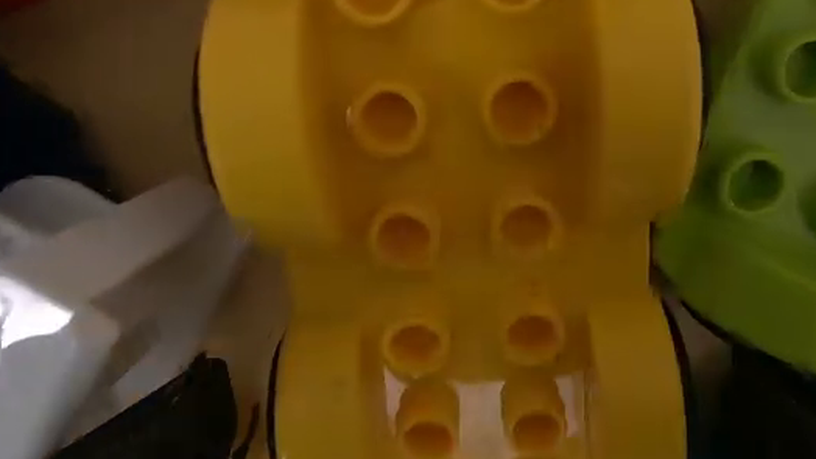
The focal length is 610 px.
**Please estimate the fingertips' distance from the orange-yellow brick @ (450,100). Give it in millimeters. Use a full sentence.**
From the fingertips, the distance to the orange-yellow brick @ (450,100) comes to 51 millimeters.

